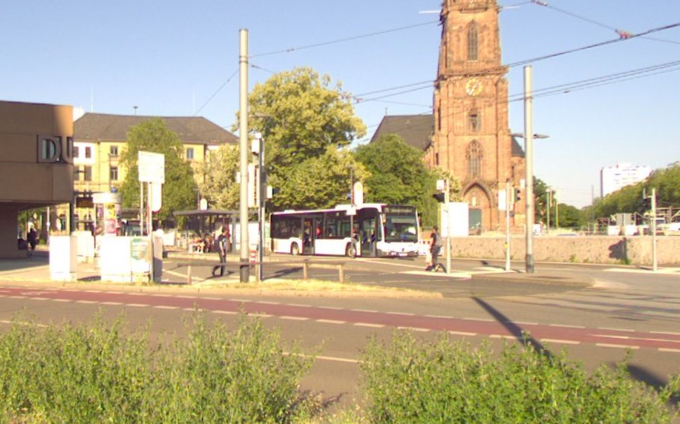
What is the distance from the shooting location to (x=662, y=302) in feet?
60.6

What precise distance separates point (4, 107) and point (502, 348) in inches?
1168

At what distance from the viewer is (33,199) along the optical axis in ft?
110

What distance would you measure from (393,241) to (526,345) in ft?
95.1

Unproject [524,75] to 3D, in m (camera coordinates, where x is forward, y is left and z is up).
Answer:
(27.78, -6.27, 4.67)

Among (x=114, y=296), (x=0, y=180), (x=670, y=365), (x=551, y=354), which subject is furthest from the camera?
(x=0, y=180)

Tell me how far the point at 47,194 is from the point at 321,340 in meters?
27.3

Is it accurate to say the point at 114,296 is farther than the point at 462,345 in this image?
Yes

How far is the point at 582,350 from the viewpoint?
33.5ft

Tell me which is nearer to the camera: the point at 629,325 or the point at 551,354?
the point at 551,354

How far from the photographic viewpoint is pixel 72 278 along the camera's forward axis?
21.0 m

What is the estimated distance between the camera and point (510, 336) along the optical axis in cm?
1161

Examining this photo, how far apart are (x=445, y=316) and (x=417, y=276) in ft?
50.6

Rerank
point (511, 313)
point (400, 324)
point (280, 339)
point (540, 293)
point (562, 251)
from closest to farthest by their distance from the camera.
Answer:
point (280, 339), point (400, 324), point (511, 313), point (540, 293), point (562, 251)

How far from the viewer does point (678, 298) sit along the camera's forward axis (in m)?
19.9

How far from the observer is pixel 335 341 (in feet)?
34.7

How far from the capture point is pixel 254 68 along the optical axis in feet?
70.1

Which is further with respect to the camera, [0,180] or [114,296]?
[0,180]

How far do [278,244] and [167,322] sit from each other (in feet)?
116

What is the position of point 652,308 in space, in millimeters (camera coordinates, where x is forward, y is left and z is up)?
(16763, -6248, -1925)

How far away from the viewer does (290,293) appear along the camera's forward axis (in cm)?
1702

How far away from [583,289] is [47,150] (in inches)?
959

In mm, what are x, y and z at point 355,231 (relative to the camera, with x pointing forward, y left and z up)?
(40800, -689, -1023)
